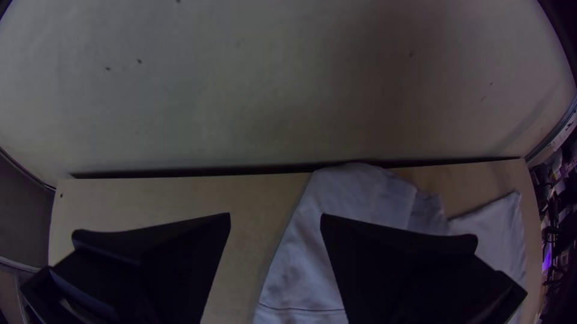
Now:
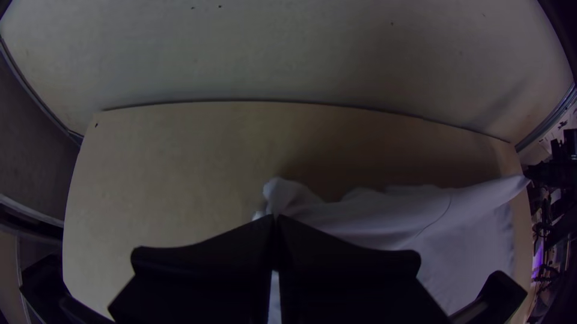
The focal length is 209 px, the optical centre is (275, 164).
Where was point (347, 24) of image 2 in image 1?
[333, 58]
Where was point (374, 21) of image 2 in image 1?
[377, 48]
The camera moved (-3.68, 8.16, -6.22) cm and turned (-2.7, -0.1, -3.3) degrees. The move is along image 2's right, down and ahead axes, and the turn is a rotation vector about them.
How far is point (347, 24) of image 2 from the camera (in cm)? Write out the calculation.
Match in image 1: (333, 58)
Lens distortion: too large to triangulate
Depth ≈ 18.7 cm
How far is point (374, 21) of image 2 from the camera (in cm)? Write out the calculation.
Match in image 1: (377, 48)
Lens distortion: too large to triangulate
Depth ≈ 17.7 cm
